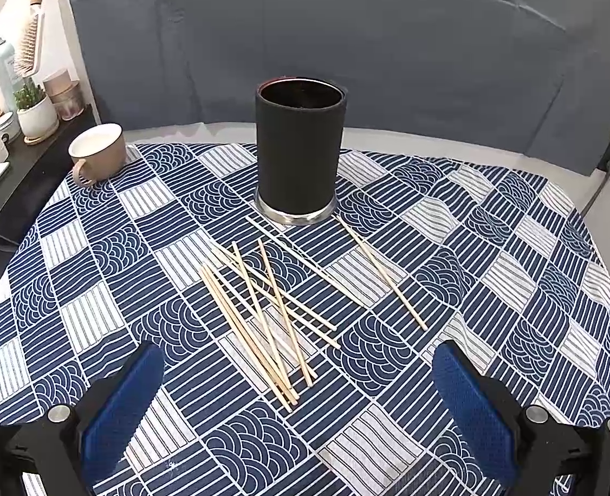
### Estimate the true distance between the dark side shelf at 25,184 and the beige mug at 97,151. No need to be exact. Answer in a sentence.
It comes to 15 centimetres.

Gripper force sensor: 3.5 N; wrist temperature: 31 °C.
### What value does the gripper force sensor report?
The gripper force sensor reports 3.5 N.

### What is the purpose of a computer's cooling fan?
A cooling fan moves air through the computer to carry heat away from its components.

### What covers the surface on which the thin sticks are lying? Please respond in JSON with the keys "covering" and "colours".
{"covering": "patterned cloth", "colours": ["blue", "white"]}

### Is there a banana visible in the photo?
No, there is not.

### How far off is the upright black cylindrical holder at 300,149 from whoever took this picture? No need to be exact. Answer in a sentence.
The camera is 36 centimetres from the upright black cylindrical holder at 300,149.

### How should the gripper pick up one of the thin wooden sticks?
Gently, around its middle.

